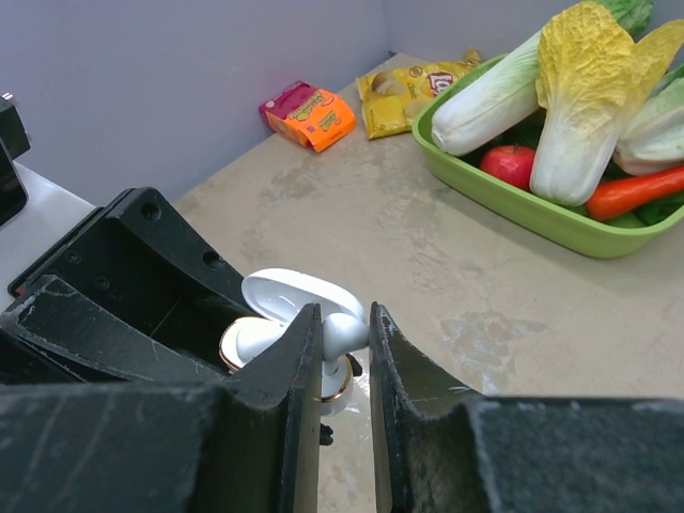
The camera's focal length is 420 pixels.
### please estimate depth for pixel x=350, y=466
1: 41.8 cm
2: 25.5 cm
1: 41.8 cm

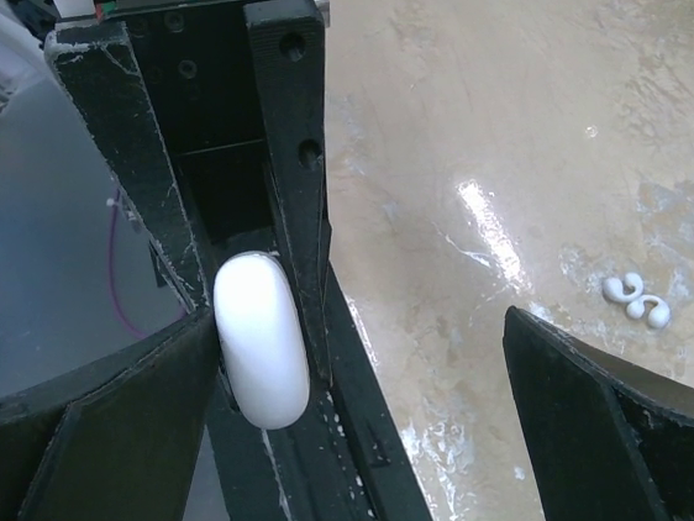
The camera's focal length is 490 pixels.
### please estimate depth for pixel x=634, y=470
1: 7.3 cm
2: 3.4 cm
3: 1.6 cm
1: 7.3 cm

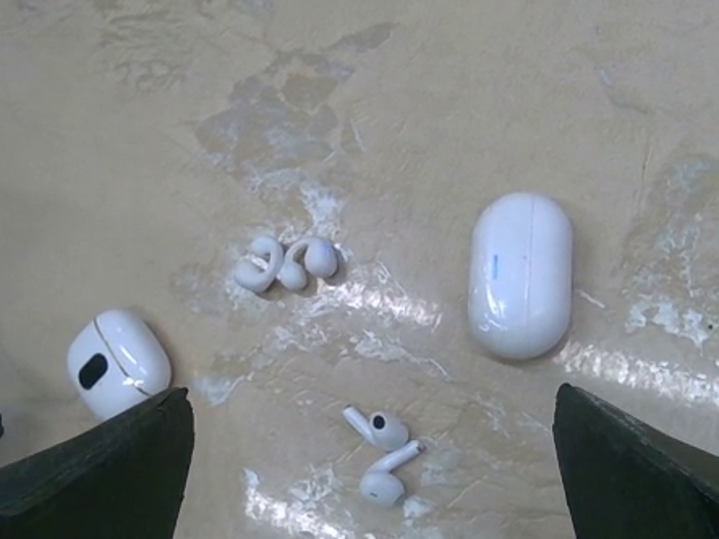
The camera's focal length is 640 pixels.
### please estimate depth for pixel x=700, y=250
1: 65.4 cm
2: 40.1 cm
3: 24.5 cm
3: 24.5 cm

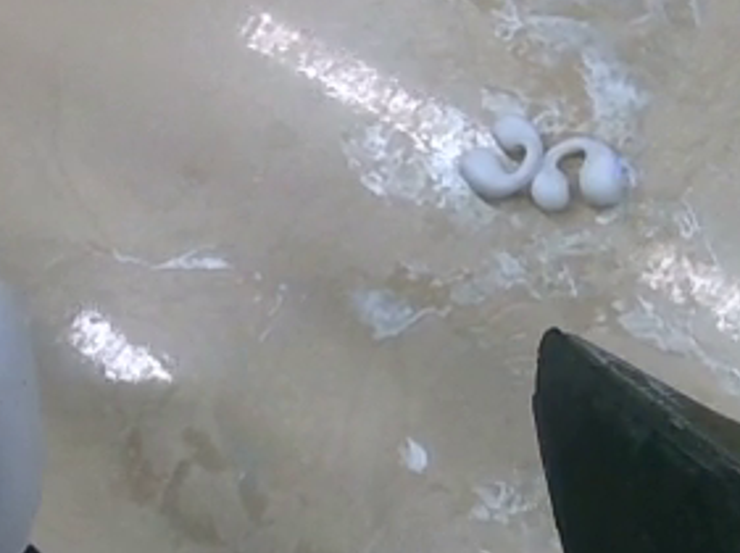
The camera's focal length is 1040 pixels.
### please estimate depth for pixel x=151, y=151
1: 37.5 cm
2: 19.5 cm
1: 37.5 cm

